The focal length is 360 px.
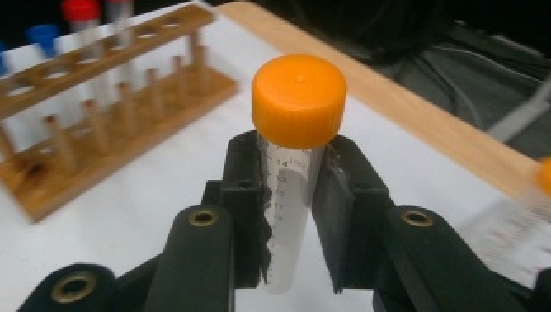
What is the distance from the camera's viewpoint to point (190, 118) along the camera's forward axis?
0.36 meters

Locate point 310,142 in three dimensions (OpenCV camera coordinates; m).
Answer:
(0.007, -0.003, 0.068)

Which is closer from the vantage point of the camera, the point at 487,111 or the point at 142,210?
the point at 142,210

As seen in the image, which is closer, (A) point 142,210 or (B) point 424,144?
(A) point 142,210

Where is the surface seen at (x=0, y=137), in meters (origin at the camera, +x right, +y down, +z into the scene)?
(-0.206, -0.014, 0.255)

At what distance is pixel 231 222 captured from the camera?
0.07 m

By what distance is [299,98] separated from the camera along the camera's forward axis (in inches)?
2.46

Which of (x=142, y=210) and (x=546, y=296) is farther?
(x=142, y=210)

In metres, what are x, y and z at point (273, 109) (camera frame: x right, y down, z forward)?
(-0.001, -0.008, 0.063)

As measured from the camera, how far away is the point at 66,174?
0.29 metres

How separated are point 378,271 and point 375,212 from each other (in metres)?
0.01

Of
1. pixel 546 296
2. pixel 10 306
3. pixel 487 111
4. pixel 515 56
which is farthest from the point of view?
pixel 515 56

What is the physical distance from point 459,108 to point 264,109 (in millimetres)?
1625

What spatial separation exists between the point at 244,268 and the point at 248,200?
18 millimetres

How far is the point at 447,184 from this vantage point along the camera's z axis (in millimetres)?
339

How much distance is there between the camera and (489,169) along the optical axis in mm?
386

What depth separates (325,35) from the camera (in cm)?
158.6

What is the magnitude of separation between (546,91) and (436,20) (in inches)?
19.42

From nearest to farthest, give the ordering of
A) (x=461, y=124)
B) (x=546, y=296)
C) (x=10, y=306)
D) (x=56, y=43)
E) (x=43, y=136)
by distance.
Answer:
(x=546, y=296) < (x=10, y=306) < (x=56, y=43) < (x=43, y=136) < (x=461, y=124)

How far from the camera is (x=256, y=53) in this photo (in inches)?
18.59

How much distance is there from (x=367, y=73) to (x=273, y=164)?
1.496 ft

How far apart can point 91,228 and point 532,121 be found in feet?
5.39

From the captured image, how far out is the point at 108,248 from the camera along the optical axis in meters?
0.26
